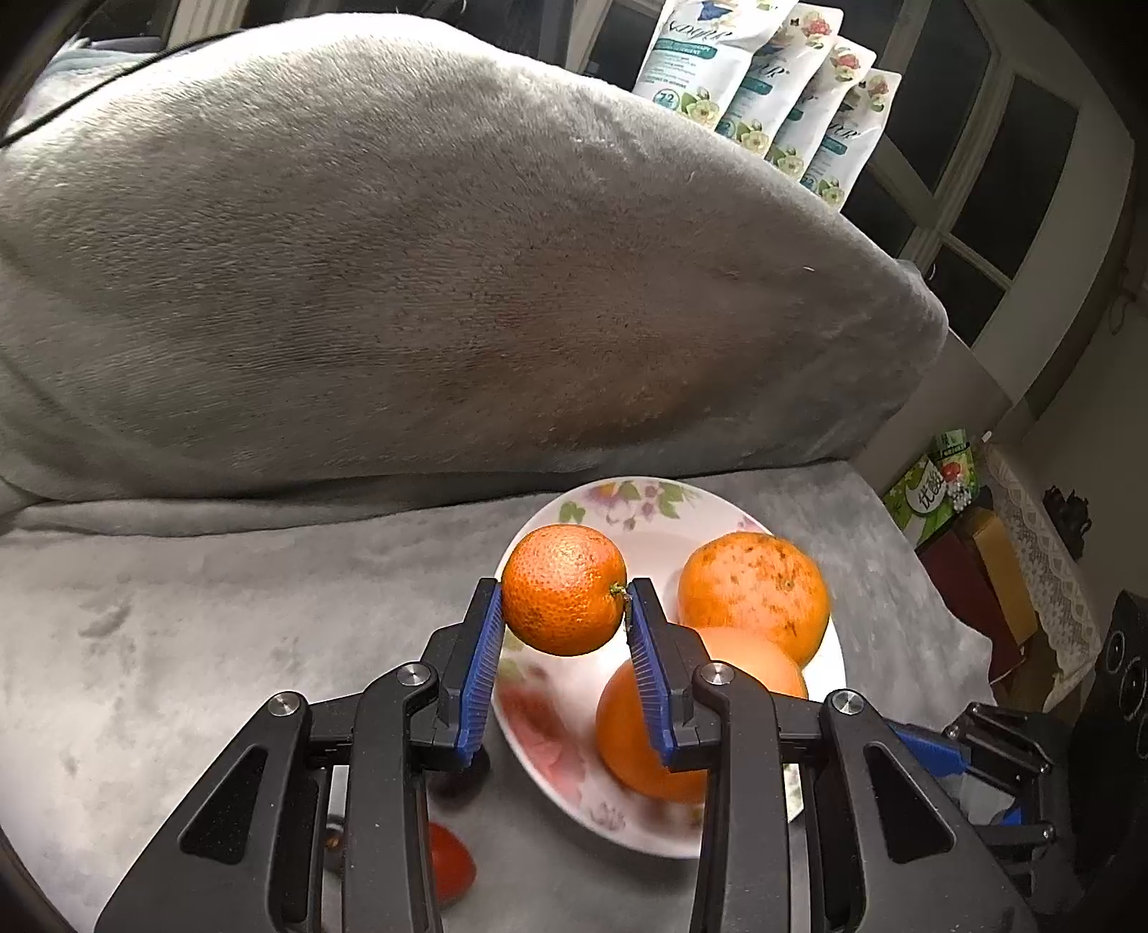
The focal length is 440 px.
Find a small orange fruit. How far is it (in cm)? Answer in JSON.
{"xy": [564, 578], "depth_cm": 11.1}
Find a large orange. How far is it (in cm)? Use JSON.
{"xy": [751, 581], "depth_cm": 16.3}
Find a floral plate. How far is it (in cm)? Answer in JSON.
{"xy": [655, 519], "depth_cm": 22.1}
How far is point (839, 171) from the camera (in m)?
0.311
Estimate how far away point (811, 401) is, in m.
0.277
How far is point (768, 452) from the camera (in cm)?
30.4
